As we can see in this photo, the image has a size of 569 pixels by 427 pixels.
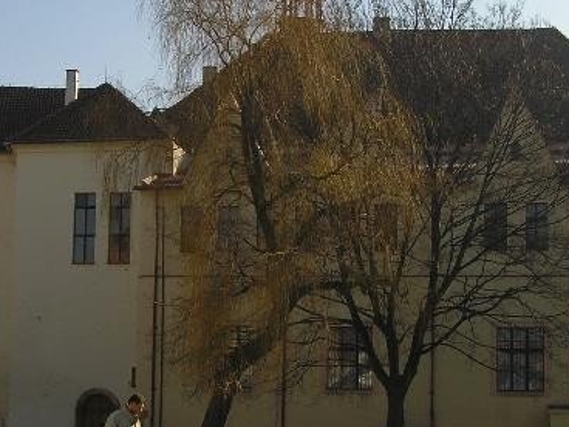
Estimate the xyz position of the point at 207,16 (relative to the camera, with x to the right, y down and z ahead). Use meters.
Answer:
(-2.00, -5.15, 31.93)

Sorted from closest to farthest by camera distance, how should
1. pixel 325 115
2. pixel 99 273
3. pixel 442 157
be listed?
pixel 325 115 → pixel 442 157 → pixel 99 273

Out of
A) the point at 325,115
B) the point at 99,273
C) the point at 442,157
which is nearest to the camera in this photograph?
the point at 325,115

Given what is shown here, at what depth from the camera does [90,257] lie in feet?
146

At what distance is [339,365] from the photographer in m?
42.4

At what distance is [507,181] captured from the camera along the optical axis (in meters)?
38.3

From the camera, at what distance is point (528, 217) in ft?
133

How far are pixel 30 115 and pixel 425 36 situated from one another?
1917 centimetres

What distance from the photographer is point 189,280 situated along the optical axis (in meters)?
31.4

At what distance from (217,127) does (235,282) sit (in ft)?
13.1

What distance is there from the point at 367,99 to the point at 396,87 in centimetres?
430

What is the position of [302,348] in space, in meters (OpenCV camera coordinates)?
(0.56, 4.28, 38.65)

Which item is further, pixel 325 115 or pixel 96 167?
pixel 96 167

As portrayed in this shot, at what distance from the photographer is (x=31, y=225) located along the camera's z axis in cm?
4519

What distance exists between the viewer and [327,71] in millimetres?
30809

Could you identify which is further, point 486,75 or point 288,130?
point 486,75

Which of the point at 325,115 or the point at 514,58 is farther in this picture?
the point at 514,58

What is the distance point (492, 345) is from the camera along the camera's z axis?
4228 cm

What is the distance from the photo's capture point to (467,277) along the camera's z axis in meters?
40.6

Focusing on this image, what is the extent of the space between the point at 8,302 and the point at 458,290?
679 inches

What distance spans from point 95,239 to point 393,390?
13065 millimetres

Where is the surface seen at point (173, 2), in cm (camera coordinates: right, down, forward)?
(-292, -558, 3223)

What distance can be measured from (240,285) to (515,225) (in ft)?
38.7
